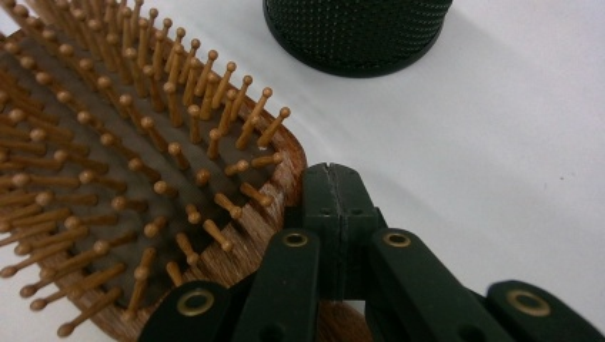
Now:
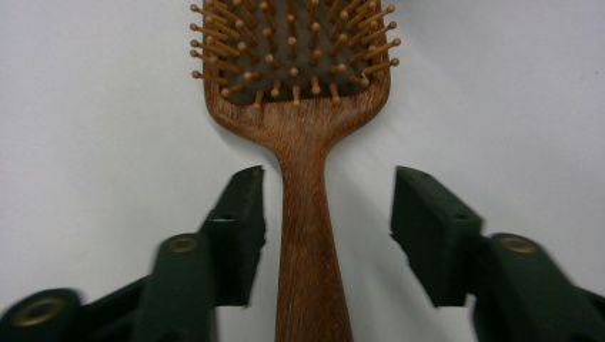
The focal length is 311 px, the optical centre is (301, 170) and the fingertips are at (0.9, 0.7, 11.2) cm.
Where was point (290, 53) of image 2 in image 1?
[168, 197]
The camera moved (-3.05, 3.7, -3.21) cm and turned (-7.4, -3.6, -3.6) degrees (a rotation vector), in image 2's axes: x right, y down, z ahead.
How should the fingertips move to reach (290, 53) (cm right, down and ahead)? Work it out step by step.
Same point in image 1: (168, 197)
Lens distortion: small
Corrected for the turn = (168, 197) rotated by (7.4, 3.6, 3.6) degrees = (191, 149)
Disparity in x = 191 − 290 = -99 px
Pixels from centre = 191 − 301 = -110 px
Depth = (focal length × move right − pixels from centre × move ahead) ÷ disparity = (311 × (-3.05) − (-110) × (-3.21)) ÷ (-99) = (-948.55 − 353.1) ÷ (-99) = -1301.65 ÷ (-99) = 13.1 cm
Right of the camera = (x − centre x) × depth ÷ focal length = (290 − 301) × 13.1 ÷ 311 = -0.5 cm
Down from the camera = (y − centre y) × depth ÷ focal length = (53 − 170) × 13.1 ÷ 311 = -4.9 cm
From the fingertips = (right, down, depth) − fingertips = (-0.5, -4.9, 13.1) − (0.9, 0.7, 11.2) = (-1.4, -5.6, 1.9) cm
Is that point where the fingertips would close? no
